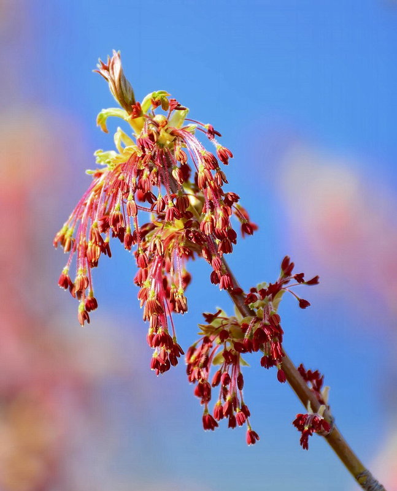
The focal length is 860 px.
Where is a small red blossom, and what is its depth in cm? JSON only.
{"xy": [310, 427], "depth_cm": 25.0}
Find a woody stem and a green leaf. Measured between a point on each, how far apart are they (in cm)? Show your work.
Woody stem: at (314, 404), depth ~ 25.9 cm
Green leaf: at (109, 113), depth ~ 25.5 cm
Offset across the image ~ 10.7 cm
Depth offset = 25.9 - 25.5 = 0.4 cm
Straight-line distance = sqrt(offset across the image**2 + depth offset**2) = sqrt(10.7**2 + 0.4**2) = 10.7 cm
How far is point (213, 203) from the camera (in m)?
0.241
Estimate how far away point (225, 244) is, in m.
0.236
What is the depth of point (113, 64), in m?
0.245
